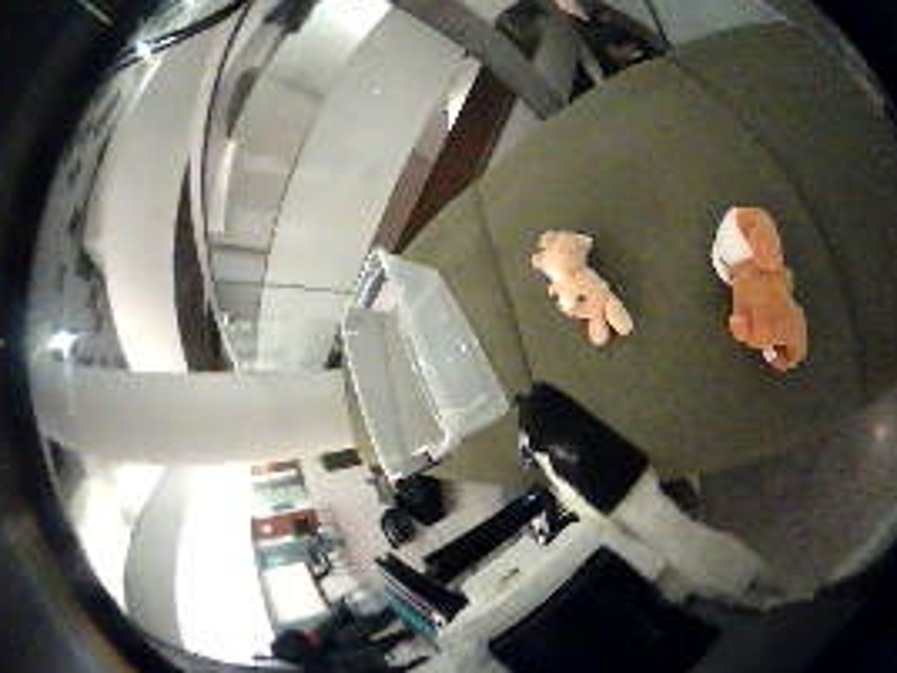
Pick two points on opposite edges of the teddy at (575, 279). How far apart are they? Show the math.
Real size ≈ 18.0 cm
Endpoints: (552, 233), (606, 341)
Size in the image = √((606 − 552)² + (341 − 233)²) = 121 px
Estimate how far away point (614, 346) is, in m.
0.373
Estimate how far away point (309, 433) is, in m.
1.175
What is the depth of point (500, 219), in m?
0.539
